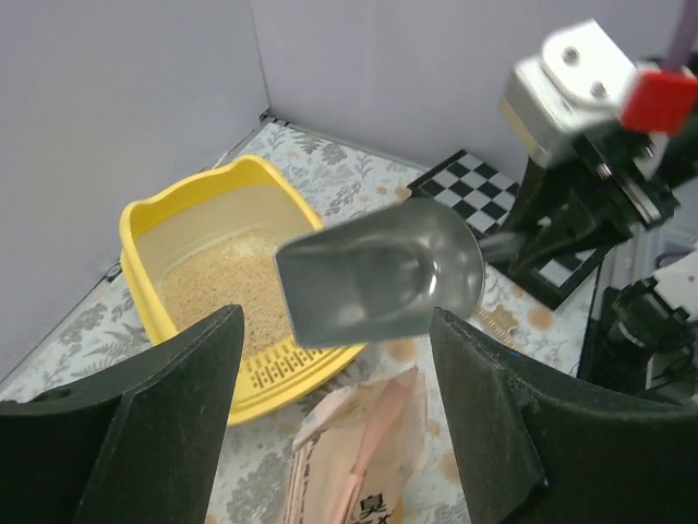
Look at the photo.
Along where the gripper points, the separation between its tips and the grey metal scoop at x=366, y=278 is 7.3 cm.
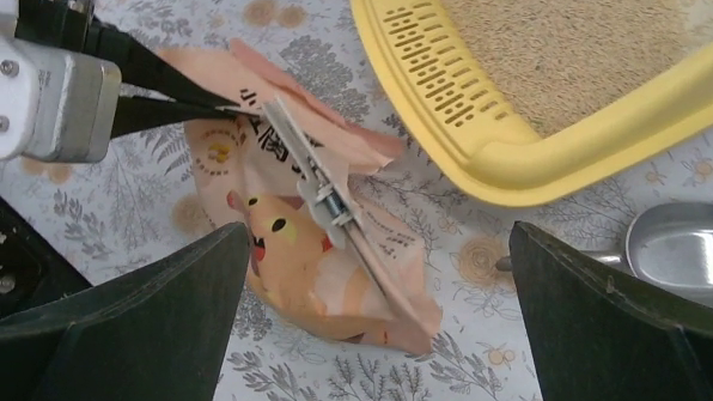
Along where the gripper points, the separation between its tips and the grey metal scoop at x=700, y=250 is 11.3 cm.
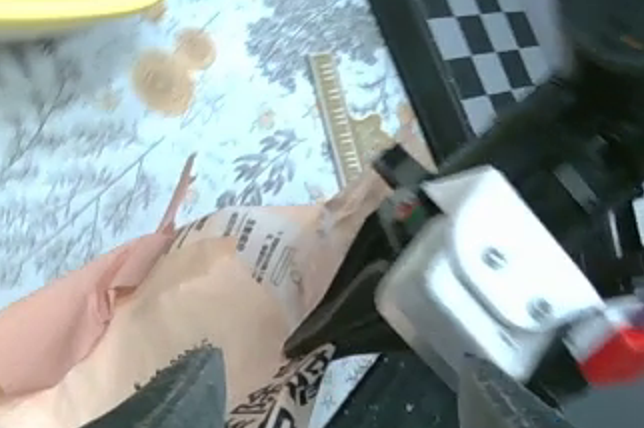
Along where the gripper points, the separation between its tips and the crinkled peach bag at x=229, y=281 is 14.9 cm.
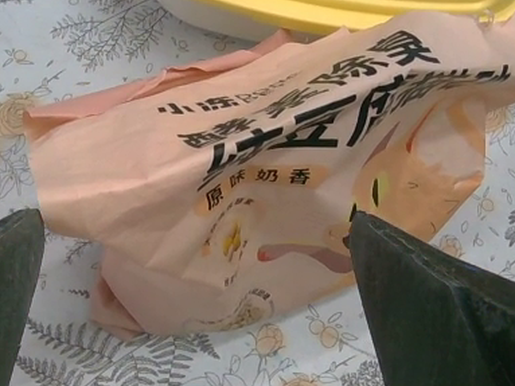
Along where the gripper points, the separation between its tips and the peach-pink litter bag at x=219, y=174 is 2.4 cm.
